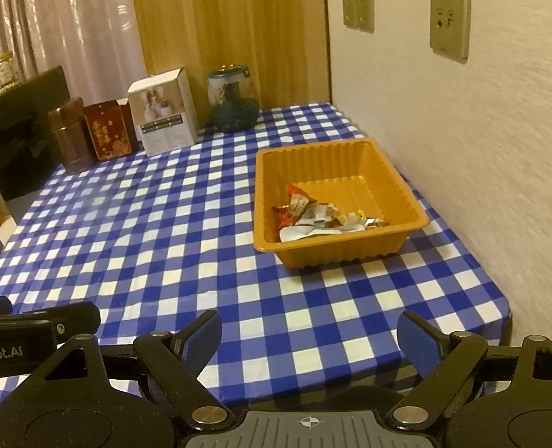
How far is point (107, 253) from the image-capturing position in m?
0.536

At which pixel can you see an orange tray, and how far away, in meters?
[265, 210], 0.457 meters

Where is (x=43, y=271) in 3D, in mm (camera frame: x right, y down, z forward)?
(-427, 81, 518)

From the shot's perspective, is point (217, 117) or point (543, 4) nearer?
point (543, 4)

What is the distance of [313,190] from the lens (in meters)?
0.592

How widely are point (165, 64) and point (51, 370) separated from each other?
0.921 m

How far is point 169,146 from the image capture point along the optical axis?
0.822m

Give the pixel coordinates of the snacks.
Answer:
(324,217)

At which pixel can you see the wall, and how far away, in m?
(540, 192), 0.271 m

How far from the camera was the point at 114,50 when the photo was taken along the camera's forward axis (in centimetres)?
147.0

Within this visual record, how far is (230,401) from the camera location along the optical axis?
310mm

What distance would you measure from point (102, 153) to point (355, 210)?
695 mm

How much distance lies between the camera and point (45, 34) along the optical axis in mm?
1298

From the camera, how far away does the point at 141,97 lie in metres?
0.740

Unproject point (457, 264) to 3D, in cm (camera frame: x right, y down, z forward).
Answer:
(23.7, 5.3, 40.4)

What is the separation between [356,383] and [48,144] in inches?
45.09

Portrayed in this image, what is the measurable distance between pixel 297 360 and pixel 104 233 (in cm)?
44.1

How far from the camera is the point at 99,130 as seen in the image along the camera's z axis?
2.619ft

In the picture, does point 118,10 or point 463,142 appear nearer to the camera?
point 463,142
